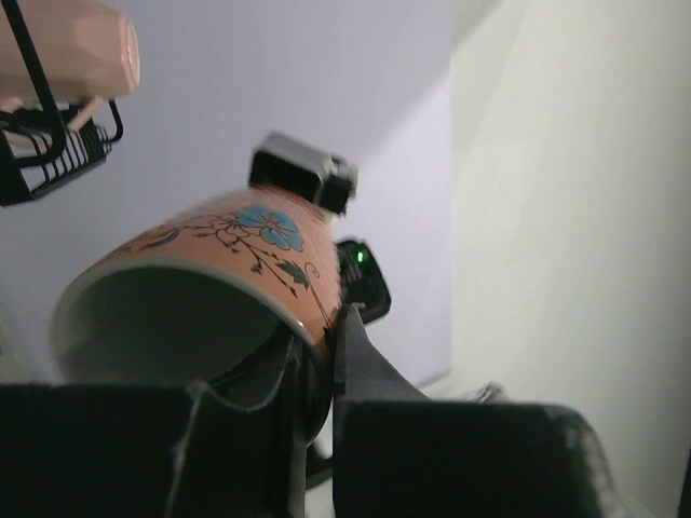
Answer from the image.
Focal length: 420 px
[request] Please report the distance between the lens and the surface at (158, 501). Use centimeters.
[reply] I'd say 2.9 cm.
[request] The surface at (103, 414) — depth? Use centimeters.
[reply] Somewhere near 3.3 cm.
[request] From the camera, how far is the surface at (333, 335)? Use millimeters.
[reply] Maybe 118 mm.
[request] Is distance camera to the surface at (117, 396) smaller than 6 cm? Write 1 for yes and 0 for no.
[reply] 1
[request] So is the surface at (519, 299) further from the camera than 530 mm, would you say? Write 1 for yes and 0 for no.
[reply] 1
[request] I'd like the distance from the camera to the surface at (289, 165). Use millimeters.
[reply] Around 234 mm.
